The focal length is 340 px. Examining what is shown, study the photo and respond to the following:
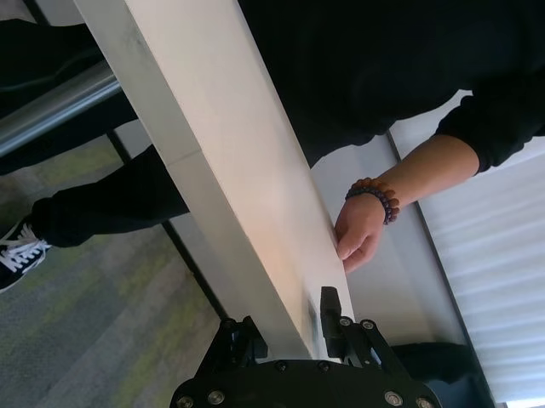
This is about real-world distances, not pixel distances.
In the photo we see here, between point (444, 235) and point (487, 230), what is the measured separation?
14.6cm

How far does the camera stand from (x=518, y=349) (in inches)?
54.43

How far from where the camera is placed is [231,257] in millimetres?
138

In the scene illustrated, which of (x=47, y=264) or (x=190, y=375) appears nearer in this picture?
(x=47, y=264)

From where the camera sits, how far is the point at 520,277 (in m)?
1.270

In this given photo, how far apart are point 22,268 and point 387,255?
121.3 centimetres

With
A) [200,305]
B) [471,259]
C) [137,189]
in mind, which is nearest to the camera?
[137,189]

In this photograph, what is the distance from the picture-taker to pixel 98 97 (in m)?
0.322

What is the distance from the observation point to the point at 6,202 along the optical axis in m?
0.888

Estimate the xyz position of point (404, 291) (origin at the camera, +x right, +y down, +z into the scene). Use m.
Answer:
(0.557, 0.365, 1.416)

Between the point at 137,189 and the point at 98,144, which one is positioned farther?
the point at 98,144

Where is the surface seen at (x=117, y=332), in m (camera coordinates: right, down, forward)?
(-0.486, 0.397, 1.042)

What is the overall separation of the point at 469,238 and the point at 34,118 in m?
1.370

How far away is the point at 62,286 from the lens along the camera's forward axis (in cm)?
94.1

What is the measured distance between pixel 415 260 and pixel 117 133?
1330 mm

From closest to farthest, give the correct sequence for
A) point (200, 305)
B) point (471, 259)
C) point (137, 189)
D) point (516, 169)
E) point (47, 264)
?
point (137, 189), point (47, 264), point (516, 169), point (471, 259), point (200, 305)

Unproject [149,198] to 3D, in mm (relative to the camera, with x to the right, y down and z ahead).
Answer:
(-269, -16, 734)

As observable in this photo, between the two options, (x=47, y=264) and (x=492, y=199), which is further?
(x=492, y=199)

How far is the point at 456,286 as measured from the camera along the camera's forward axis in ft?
4.396

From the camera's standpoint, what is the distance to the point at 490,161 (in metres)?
0.512

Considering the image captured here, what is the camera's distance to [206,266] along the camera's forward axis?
1.530 meters

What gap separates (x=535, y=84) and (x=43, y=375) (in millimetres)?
1160

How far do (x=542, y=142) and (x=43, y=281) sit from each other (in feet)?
5.140
